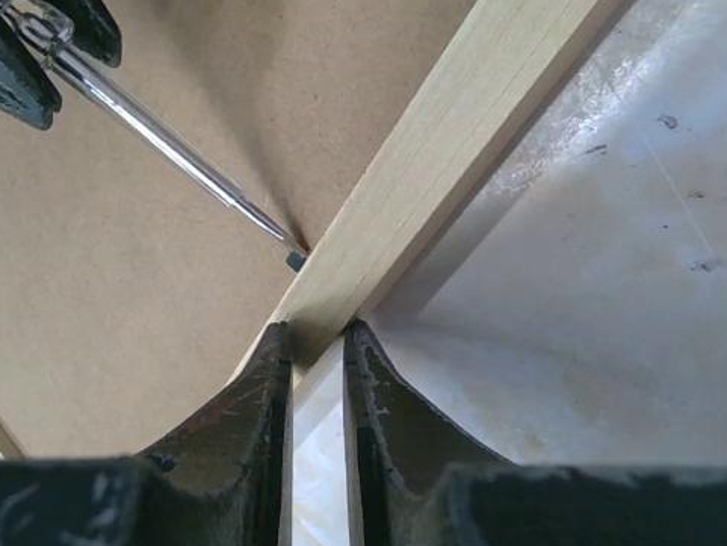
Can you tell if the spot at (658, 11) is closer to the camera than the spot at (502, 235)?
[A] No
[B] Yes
B
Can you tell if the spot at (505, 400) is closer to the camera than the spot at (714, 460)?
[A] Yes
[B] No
B
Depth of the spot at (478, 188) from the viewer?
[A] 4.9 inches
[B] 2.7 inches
A
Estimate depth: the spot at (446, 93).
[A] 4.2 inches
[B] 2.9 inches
A
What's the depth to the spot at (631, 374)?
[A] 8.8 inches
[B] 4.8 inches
B
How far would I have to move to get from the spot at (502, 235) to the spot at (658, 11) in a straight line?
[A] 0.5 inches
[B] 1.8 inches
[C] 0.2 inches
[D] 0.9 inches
B
